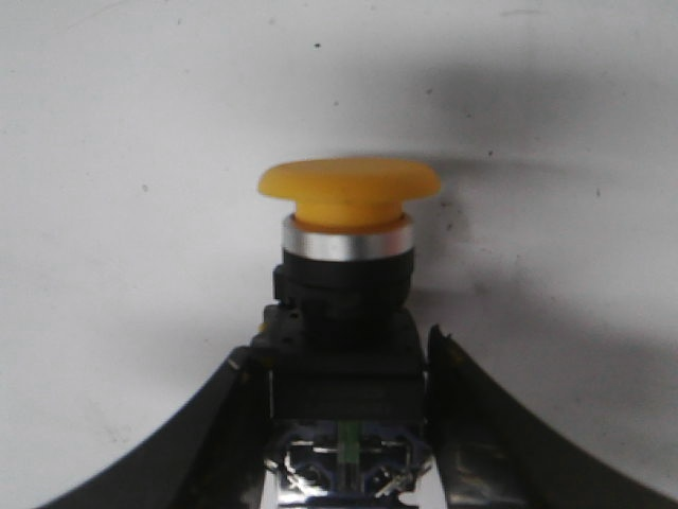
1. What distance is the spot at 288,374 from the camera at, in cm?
10.9 centimeters.
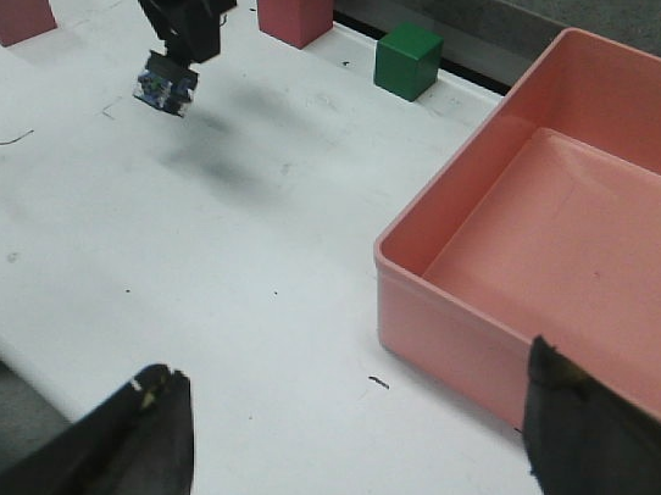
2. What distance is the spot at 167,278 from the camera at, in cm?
46.2 centimeters.
